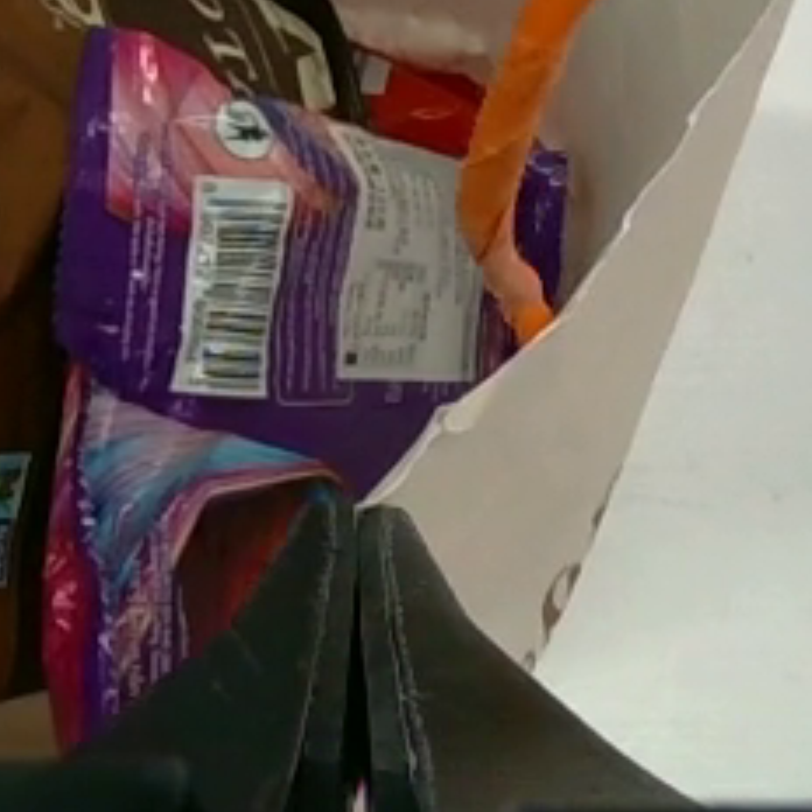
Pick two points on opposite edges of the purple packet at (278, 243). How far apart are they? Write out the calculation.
Physical size ~ 5.7 cm
Endpoints: (203, 428), (330, 120)
Apparent size = sqrt((330 - 203)**2 + (428 - 120)**2) = 333 px
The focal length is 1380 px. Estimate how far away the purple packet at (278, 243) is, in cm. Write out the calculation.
Distance from the camera = focal length * physical size / apparent size = 1380 * 5.7 / 333 = 23.6 cm
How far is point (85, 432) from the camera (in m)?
0.211
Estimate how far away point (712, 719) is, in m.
0.393
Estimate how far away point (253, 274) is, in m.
0.219
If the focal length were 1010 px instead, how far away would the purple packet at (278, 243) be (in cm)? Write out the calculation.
Distance from the camera = focal length * physical size / apparent size = 1010 * 5.7 / 333 = 17.3 cm
